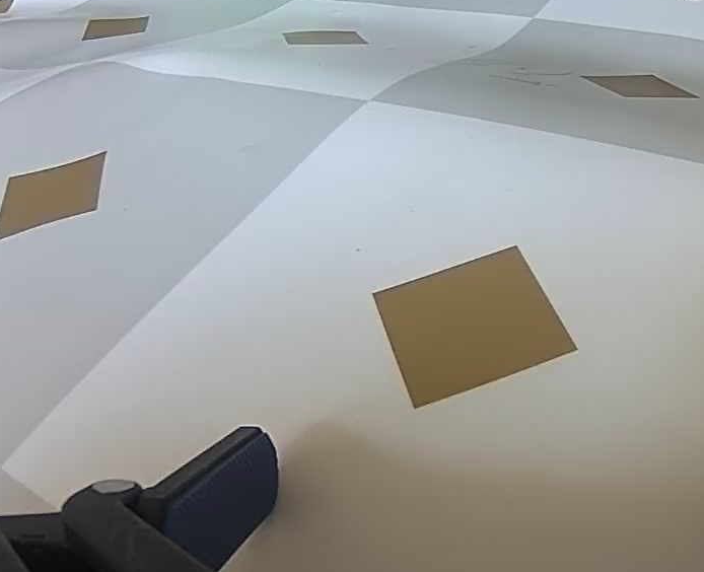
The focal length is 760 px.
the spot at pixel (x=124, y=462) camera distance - 17 cm.
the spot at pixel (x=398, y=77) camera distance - 30 cm.
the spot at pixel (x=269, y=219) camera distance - 23 cm.
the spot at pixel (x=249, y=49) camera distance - 36 cm.
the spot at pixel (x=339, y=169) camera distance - 25 cm.
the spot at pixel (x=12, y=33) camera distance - 45 cm.
